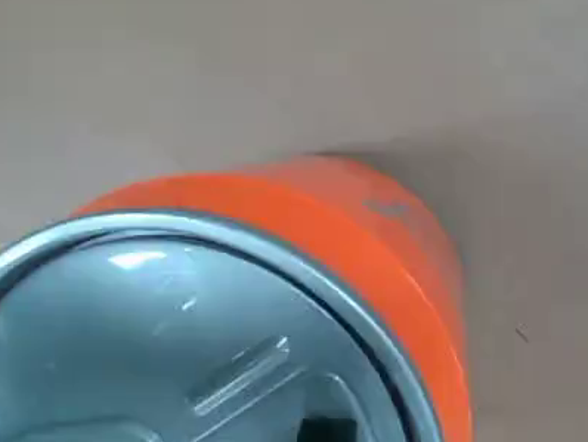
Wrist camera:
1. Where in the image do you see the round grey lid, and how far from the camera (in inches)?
(139,359), 6.5 inches
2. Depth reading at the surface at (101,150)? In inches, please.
The depth of the surface at (101,150) is 15.3 inches.
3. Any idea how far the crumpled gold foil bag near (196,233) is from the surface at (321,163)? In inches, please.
I can't spot any crumpled gold foil bag.
